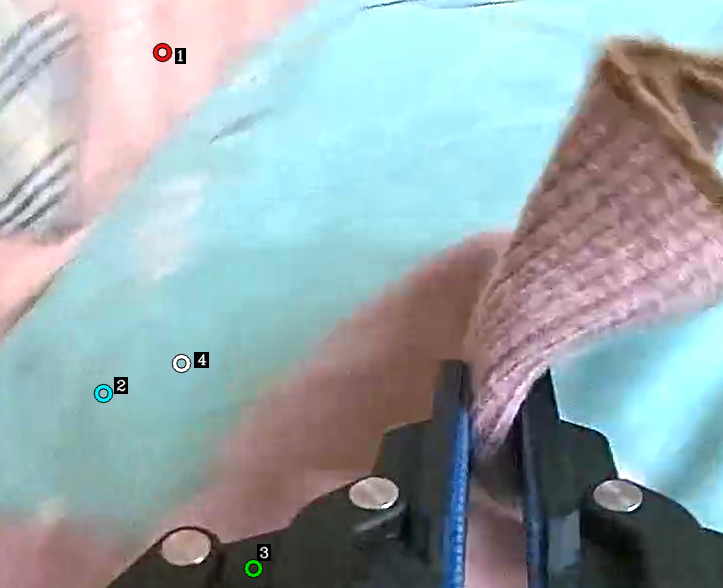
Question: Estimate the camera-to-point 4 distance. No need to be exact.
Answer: Approximately 27 cm

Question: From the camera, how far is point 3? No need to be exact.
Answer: Approximately 7 cm

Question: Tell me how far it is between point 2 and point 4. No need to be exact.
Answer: Approximately 8 cm

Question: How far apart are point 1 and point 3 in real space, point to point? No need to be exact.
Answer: Approximately 38 cm

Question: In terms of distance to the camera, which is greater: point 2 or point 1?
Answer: Point 1

